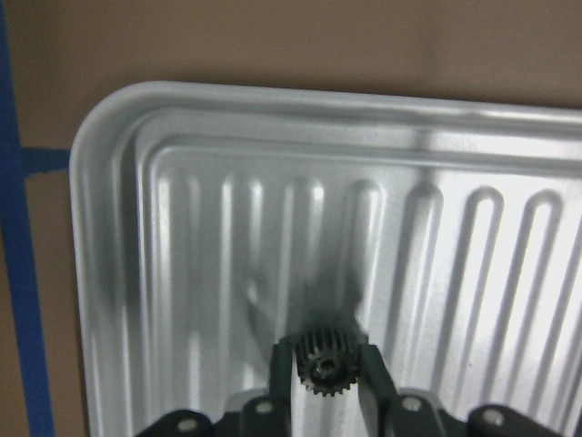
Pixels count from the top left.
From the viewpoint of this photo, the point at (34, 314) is 15.3 cm away.
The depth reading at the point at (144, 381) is 15.8 cm.
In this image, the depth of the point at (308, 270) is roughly 14.8 cm.
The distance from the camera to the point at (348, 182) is 13.9 cm.
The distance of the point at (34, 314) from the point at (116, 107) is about 8.4 cm.
